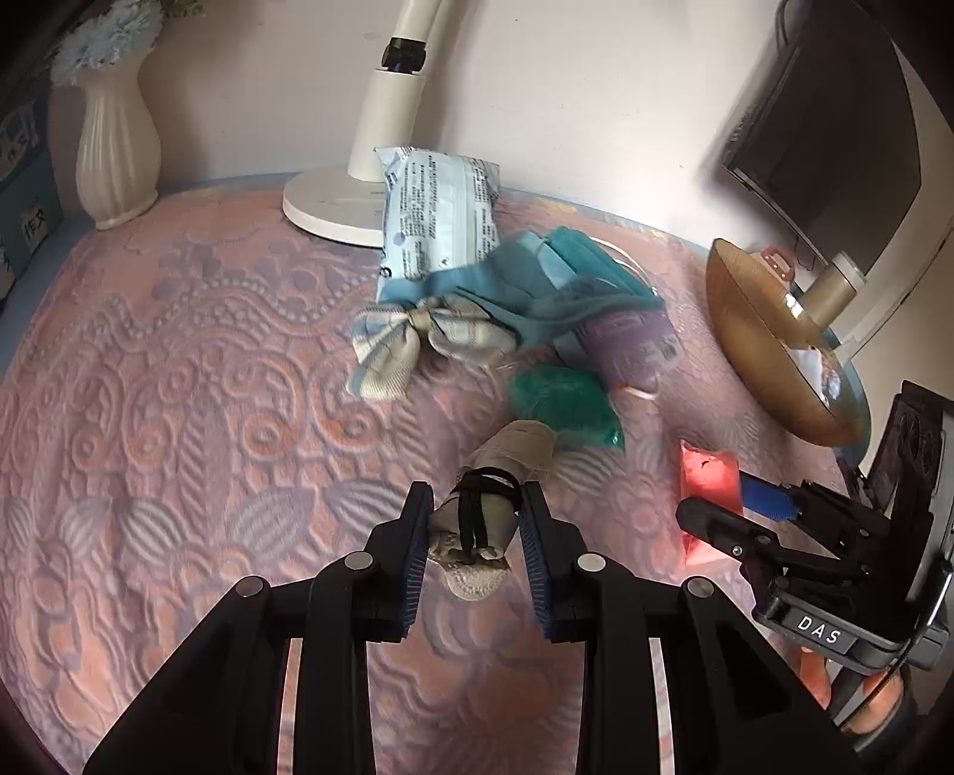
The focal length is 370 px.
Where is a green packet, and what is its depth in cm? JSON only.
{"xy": [564, 405], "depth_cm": 16.5}
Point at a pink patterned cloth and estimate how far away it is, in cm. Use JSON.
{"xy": [179, 370], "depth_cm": 13.4}
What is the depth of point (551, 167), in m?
0.365
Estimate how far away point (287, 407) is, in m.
0.146
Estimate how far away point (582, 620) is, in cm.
6.3
